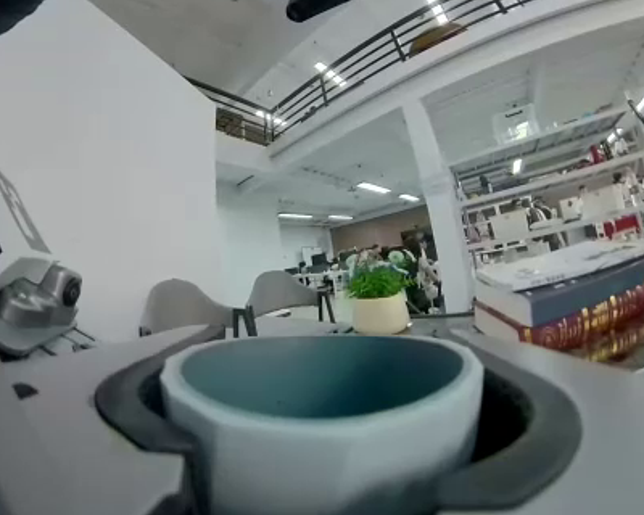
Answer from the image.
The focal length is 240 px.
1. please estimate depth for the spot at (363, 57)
About 2.73 metres from the camera.
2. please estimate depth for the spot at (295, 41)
About 3.58 metres from the camera.
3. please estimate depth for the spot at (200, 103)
About 1.40 metres from the camera.
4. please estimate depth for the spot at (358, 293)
About 0.54 metres from the camera.
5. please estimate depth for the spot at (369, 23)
About 3.40 metres from the camera.
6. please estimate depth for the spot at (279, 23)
About 3.20 metres from the camera.
